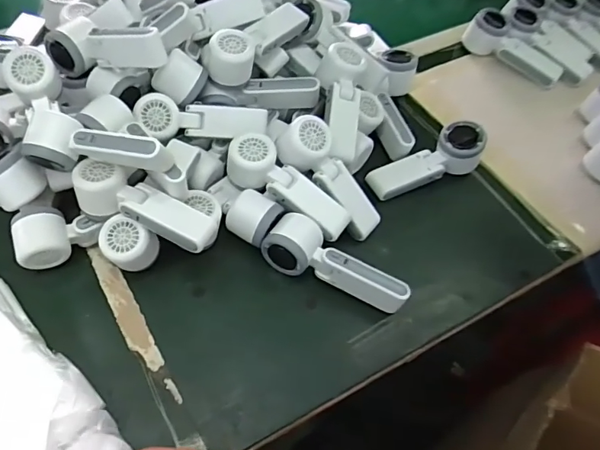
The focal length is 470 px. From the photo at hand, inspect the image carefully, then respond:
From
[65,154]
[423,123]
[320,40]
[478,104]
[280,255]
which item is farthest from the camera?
[478,104]

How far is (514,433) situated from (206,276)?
50.3cm

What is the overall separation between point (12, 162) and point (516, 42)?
79.6 centimetres

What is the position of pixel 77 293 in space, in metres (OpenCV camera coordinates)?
(-0.255, 0.078, 0.507)

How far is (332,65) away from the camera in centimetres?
63.6

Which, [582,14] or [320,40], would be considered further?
[582,14]

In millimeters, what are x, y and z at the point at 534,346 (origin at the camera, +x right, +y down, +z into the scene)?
(494, 263, 1094)

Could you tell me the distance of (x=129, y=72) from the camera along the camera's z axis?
575 millimetres

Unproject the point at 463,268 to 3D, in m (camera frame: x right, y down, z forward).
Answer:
(0.199, 0.055, 0.626)

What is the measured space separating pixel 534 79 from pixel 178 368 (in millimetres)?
727

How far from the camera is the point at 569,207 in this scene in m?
0.717

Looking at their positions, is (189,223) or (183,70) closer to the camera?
(189,223)

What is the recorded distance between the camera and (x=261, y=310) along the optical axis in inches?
21.10

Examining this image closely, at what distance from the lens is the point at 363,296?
553 millimetres

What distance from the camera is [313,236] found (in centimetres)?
54.8

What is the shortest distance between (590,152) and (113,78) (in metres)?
0.653

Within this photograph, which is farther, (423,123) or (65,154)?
(423,123)

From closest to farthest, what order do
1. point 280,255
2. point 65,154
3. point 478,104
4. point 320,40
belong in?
point 65,154 < point 280,255 < point 320,40 < point 478,104

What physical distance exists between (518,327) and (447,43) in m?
0.649

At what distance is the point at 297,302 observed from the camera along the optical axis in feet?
1.795

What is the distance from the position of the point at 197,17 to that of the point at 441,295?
464 mm

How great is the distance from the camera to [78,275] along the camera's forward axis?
0.519m

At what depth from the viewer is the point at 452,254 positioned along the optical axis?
2.070 ft
